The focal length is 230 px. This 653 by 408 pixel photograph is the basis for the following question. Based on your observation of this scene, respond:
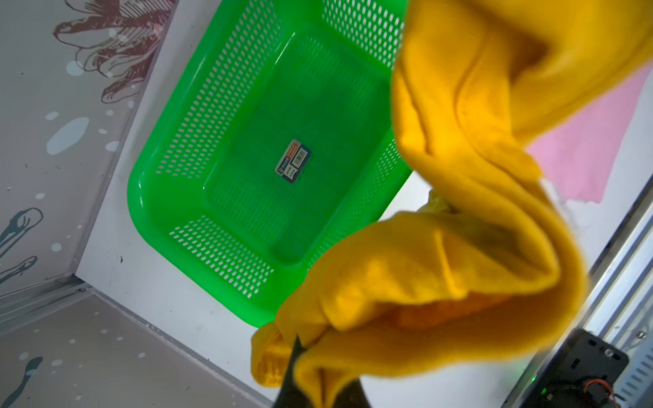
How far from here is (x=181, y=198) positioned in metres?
0.324

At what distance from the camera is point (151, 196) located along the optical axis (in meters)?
0.281

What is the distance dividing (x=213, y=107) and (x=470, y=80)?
0.302 metres

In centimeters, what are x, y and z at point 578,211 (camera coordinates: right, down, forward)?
(34.9, 1.5, 31.3)

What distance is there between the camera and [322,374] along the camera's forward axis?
0.070m

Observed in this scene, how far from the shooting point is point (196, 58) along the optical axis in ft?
0.819

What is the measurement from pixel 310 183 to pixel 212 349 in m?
0.311

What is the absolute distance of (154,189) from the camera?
11.24 inches

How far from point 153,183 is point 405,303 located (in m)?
0.318

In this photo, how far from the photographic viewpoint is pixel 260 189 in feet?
1.146

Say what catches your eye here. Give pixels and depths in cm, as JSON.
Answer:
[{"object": "basket", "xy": [197, 148], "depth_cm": 31.2}]

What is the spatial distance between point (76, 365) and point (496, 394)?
640 millimetres

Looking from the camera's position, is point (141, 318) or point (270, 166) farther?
point (141, 318)

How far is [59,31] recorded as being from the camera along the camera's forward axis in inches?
10.58

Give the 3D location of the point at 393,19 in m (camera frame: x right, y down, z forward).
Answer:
(0.077, -0.186, 0.251)

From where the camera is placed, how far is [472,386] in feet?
1.131

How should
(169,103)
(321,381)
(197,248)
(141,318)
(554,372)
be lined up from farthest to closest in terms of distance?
(141,318), (554,372), (197,248), (169,103), (321,381)
